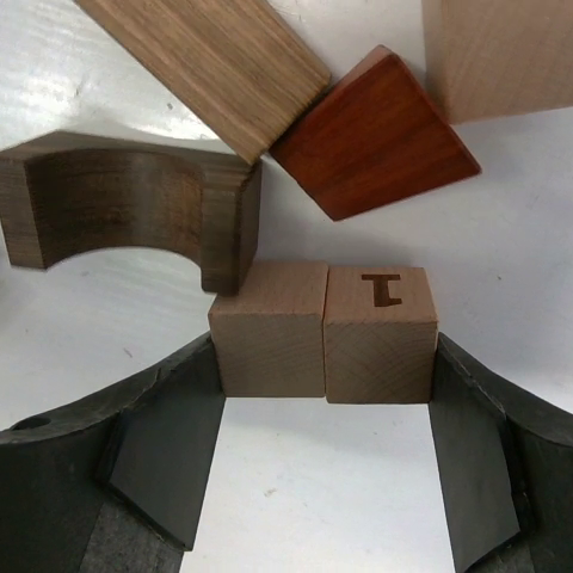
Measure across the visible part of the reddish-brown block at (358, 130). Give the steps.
Real size ≈ 3.0 cm
Edge pixels: (326, 96), (417, 193)
Size in pixels = √((417 - 326)² + (193 - 96)²) = 133 px
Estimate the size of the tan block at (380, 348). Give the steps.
Real size ≈ 4.0 cm
Edge pixels: (380, 267), (380, 402)
Size in pixels = 402 - 267 = 135 px
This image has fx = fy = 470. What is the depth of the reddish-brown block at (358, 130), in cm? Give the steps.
Depth = focal length · real size / size in pixels = 470 · 3.0 / 133 = 10.6 cm
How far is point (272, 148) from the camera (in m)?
0.128
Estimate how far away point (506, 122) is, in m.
0.128
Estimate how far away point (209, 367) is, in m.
0.117
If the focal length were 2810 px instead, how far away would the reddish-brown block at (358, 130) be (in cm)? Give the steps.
Depth = focal length · real size / size in pixels = 2810 · 3.0 / 133 = 63.4 cm
